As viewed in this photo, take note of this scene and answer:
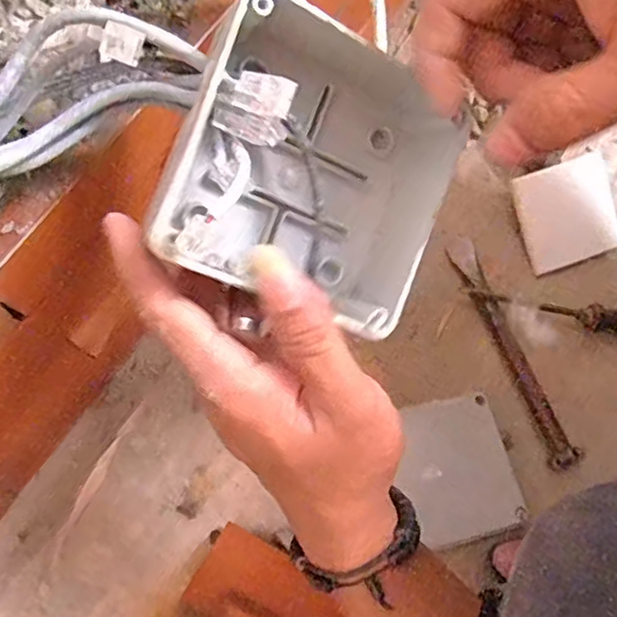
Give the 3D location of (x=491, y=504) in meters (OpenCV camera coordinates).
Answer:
(0.140, 0.150, 0.473)

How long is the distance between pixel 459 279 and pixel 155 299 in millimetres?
355

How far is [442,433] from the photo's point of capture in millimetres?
490

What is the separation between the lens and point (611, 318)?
0.525 metres

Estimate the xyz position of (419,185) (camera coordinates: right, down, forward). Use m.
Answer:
(0.052, -0.058, 0.290)

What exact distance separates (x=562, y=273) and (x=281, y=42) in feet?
1.243

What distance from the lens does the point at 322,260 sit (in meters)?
0.278

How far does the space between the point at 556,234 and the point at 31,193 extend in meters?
0.438

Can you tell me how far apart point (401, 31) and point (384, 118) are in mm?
391

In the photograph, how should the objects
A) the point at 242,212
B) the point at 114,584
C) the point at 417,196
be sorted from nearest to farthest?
1. the point at 242,212
2. the point at 417,196
3. the point at 114,584

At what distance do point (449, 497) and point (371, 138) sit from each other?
30.8 centimetres

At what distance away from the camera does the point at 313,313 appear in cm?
22.6

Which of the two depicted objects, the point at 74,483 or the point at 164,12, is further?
the point at 74,483

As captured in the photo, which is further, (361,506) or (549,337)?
(549,337)

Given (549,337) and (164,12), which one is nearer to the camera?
(164,12)

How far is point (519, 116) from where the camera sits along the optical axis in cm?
20.1

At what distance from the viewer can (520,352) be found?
0.527 m

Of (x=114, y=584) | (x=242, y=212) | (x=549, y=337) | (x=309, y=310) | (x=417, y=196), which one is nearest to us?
(x=309, y=310)

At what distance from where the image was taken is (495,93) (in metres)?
0.229

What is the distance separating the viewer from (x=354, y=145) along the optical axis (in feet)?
0.909

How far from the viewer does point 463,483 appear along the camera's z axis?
18.85 inches

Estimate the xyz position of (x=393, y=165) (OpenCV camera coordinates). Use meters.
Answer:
(0.039, -0.066, 0.285)

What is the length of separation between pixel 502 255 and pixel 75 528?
0.415 m
